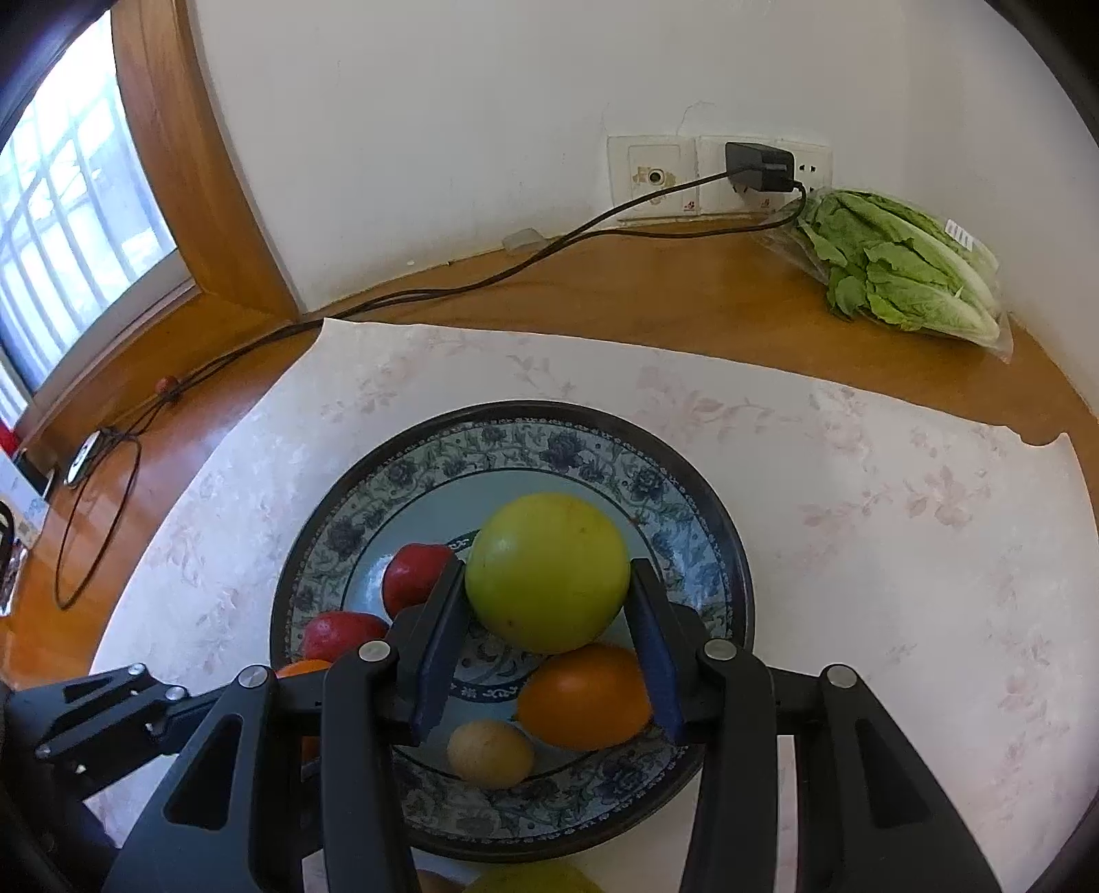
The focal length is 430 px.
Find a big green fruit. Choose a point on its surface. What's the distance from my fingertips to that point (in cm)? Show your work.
Where the fingertips would meet: at (552, 581), depth ≈ 12.9 cm
Big green fruit: at (547, 571), depth ≈ 9.6 cm
Forward = object depth - fingertip depth = 9.6 - 12.9 = -3.3 cm
Right of the fingertips ≈ -0.1 cm
Down from the fingertips ≈ -1.2 cm
Distance = √(forward² + right² + down²) = √((-3.3)² + (-0.1)² + (-1.2)²) = 3.5 cm
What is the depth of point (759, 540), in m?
0.149
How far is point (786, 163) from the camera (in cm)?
25.4
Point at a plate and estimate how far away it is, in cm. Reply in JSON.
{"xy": [437, 481], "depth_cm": 18.2}
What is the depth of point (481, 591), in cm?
10.2
